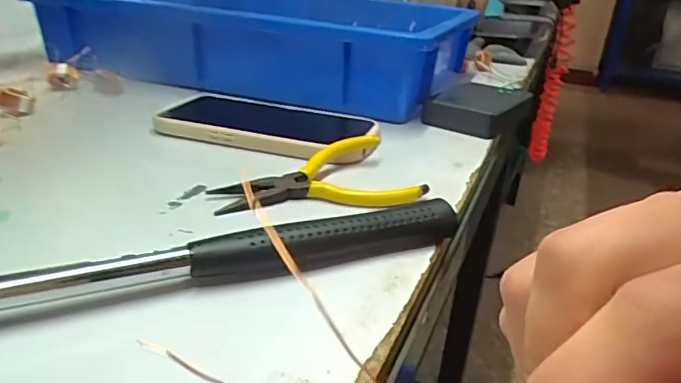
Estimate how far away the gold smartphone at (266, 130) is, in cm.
40.5
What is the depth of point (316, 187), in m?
0.316
